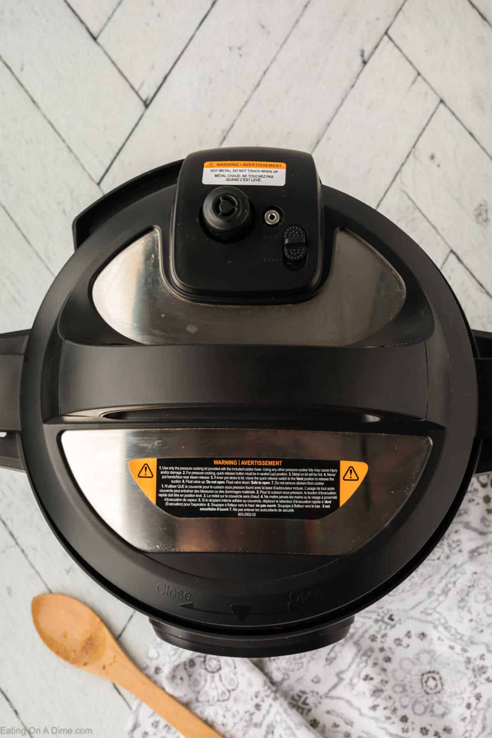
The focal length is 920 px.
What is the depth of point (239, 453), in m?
0.617
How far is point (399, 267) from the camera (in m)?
0.654
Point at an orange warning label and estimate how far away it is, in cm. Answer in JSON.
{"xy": [249, 486], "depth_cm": 61.9}
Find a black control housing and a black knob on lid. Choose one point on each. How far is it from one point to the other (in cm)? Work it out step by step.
Black control housing: pixel (246, 229), depth ≈ 62.3 cm
Black knob on lid: pixel (226, 213), depth ≈ 61.1 cm
Gap across the image ≈ 1.6 cm
Depth gap = 62.3 − 61.1 = 1.2 cm
Straight-line distance = √(gap across the image² + depth gap²) = √(1.6² + 1.2²) = 2.0 cm
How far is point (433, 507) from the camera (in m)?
0.627
